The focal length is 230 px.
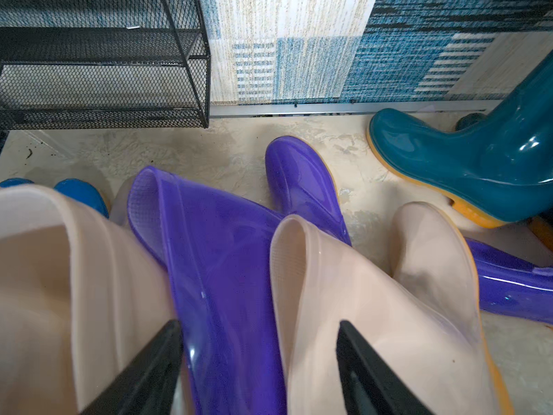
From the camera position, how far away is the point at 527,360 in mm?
325

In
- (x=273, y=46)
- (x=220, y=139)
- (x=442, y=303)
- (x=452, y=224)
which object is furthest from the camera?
(x=220, y=139)

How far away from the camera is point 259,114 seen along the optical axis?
42.8 centimetres

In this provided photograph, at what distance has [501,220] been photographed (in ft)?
1.152

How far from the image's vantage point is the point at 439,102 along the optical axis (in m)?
0.468

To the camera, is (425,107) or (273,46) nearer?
(273,46)

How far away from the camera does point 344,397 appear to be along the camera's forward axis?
0.307 feet

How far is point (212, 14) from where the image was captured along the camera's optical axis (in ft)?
1.012

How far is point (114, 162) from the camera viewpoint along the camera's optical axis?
1.232ft

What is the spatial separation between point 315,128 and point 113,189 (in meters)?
0.356

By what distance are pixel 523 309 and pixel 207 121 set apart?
0.456 meters

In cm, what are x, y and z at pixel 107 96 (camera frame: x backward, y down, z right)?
(-37.9, -18.1, -29.4)

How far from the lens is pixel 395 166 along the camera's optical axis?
0.386 metres

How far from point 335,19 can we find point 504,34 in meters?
0.264

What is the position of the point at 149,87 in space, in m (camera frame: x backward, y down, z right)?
(-0.374, -0.190, -0.216)

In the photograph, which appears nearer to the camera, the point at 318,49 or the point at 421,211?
the point at 421,211

